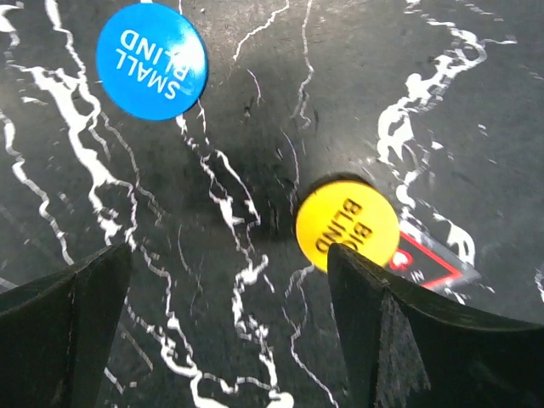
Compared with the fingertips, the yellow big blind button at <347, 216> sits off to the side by 2.3 inches to the right.
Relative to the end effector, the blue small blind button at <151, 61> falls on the left.
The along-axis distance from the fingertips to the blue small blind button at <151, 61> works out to 2.9 inches.
